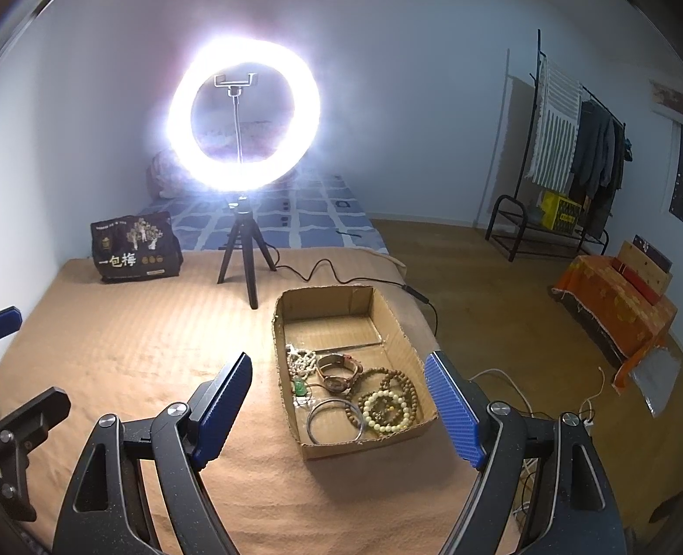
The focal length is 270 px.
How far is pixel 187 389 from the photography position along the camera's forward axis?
1.018 ft

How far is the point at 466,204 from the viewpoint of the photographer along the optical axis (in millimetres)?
1858

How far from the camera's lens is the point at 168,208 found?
940mm

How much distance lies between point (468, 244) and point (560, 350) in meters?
0.982

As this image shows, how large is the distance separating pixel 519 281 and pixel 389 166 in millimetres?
1096

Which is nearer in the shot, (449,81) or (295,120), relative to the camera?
(295,120)

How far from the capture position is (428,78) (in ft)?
4.331

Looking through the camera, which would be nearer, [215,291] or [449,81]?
[215,291]

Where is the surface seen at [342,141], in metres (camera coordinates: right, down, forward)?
(0.007, -0.845, 1.523)

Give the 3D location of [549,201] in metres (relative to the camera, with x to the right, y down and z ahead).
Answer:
(1.523, -0.561, 1.477)

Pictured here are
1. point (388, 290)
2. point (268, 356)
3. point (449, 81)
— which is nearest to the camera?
point (268, 356)

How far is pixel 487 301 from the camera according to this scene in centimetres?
113.7

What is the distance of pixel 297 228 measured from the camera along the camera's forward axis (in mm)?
826

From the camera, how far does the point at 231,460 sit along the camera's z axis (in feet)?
0.795

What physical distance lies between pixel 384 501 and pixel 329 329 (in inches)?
11.15

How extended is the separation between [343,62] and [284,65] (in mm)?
1366

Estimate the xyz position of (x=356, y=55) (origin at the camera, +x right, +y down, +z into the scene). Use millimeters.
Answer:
(94, -1346, 1217)

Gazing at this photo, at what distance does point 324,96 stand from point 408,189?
83.9cm

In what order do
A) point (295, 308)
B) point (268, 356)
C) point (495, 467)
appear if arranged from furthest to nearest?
point (295, 308), point (268, 356), point (495, 467)

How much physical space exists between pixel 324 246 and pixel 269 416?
1.647 ft

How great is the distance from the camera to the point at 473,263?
143.5 centimetres

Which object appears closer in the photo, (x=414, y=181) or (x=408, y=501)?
(x=408, y=501)

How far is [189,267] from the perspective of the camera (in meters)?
0.568
